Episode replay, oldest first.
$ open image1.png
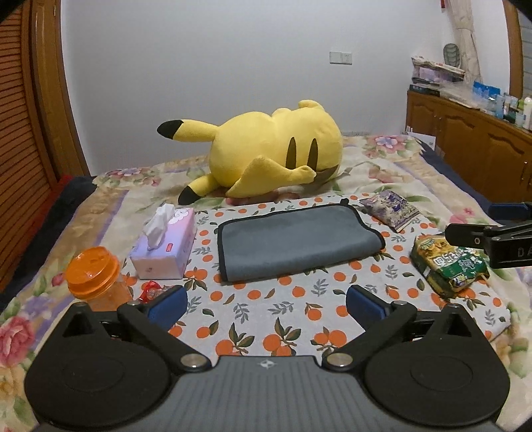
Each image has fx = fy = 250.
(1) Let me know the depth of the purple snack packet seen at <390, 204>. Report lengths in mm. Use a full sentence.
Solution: The scene depth at the purple snack packet seen at <390, 204> is 509 millimeters.
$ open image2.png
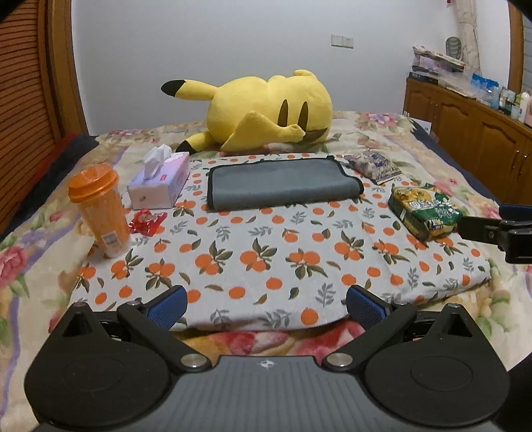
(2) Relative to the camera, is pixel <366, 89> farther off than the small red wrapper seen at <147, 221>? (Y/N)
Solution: Y
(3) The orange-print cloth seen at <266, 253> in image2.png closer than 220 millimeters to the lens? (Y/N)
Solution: N
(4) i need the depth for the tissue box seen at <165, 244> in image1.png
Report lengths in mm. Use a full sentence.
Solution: The distance from the camera to the tissue box seen at <165, 244> in image1.png is 395 millimeters.
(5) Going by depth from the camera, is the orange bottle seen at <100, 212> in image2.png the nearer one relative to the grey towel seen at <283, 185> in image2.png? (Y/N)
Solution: Y
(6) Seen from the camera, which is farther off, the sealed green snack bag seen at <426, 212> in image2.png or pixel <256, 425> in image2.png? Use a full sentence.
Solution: Of the sealed green snack bag seen at <426, 212> in image2.png and pixel <256, 425> in image2.png, the one with the larger depth is the sealed green snack bag seen at <426, 212> in image2.png.
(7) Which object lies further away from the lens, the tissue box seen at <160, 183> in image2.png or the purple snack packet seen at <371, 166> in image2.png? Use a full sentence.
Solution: For the tissue box seen at <160, 183> in image2.png versus the purple snack packet seen at <371, 166> in image2.png, the deeper object is the purple snack packet.
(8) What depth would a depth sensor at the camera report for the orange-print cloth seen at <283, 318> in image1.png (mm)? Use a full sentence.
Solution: The z-distance from the camera to the orange-print cloth seen at <283, 318> in image1.png is 333 millimeters.
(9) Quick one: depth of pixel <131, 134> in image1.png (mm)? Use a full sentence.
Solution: From the lens, pixel <131, 134> in image1.png is about 1452 millimeters away.
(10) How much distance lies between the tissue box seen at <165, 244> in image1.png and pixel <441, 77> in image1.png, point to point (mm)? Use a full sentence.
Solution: In the real scene, the tissue box seen at <165, 244> in image1.png and pixel <441, 77> in image1.png are separated by 1934 millimeters, point to point.
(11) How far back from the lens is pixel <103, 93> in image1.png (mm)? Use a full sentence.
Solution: Seen from the camera, pixel <103, 93> in image1.png lies at a depth of 1227 millimeters.
